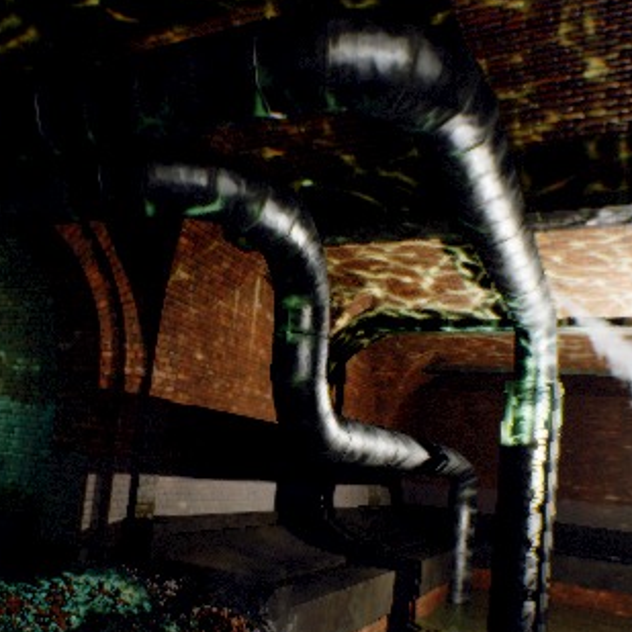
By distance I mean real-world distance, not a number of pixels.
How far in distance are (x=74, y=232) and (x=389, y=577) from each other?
291 inches

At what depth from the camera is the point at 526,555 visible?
1049 centimetres

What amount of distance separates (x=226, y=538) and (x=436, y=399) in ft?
43.5

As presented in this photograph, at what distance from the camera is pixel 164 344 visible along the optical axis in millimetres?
8338

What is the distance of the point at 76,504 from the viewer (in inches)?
289

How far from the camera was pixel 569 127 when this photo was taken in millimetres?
5987

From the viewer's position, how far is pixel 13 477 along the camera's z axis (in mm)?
8727

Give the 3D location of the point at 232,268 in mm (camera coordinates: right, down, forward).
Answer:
(-1169, -580, 8811)

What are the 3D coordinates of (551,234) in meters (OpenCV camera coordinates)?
(2.74, -0.90, 8.49)

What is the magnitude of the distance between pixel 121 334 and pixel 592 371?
1161 cm

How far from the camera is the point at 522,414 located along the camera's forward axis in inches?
436

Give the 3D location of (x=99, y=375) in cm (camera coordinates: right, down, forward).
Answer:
(-266, 74, 766)

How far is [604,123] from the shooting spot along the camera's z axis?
232 inches

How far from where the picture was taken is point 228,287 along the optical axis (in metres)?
9.02

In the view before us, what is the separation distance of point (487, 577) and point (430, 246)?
12.1m

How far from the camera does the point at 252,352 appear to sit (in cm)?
1113

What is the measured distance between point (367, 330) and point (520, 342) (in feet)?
9.33
